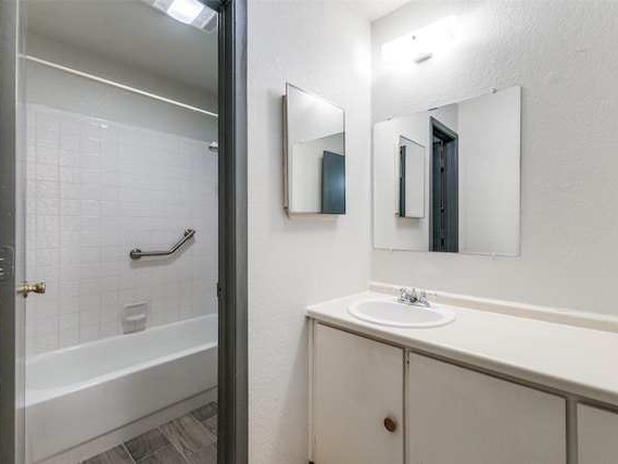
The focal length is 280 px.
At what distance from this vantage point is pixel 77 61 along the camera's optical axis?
2.02 m

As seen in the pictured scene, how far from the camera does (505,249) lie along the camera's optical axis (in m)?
1.27

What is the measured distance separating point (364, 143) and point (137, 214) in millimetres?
1815

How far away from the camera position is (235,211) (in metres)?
1.12

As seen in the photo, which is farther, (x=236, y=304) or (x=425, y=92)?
(x=425, y=92)

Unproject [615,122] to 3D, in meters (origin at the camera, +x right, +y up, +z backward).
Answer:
(1.16, 0.42, -1.01)

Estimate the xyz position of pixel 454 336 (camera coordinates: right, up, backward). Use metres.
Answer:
(0.53, -0.38, -1.01)

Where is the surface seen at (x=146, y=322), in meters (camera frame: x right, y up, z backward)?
(-1.29, -0.72, -2.34)

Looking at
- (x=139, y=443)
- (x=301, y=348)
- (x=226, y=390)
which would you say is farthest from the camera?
(x=139, y=443)

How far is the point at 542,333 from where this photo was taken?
1037 millimetres

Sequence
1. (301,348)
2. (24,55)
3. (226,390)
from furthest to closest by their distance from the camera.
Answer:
(301,348), (226,390), (24,55)

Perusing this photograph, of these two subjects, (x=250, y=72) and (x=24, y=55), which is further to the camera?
(x=250, y=72)

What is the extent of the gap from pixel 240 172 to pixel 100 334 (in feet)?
6.10

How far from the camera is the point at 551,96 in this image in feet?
3.79

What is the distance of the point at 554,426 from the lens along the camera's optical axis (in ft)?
2.42

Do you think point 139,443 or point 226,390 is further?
point 139,443

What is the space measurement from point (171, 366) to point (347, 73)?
2.05 m

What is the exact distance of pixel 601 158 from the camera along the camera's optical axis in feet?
3.42

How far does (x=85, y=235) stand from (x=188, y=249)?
0.72 meters

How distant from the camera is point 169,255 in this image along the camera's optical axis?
8.07 ft

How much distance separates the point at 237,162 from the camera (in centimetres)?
113

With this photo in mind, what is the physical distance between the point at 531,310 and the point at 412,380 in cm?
65

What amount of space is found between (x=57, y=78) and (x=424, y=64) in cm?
229
